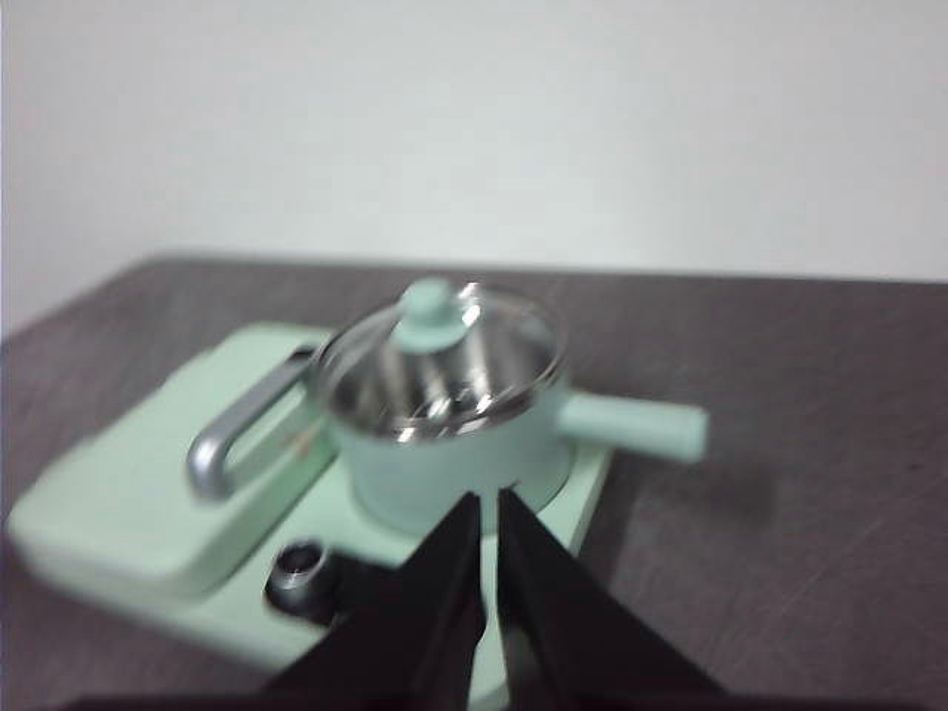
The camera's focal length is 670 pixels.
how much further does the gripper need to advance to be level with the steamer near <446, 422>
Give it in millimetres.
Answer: 211 millimetres
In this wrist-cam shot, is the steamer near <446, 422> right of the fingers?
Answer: nope
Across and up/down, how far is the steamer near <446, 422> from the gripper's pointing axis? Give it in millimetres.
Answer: left: 21 millimetres, down: 90 millimetres
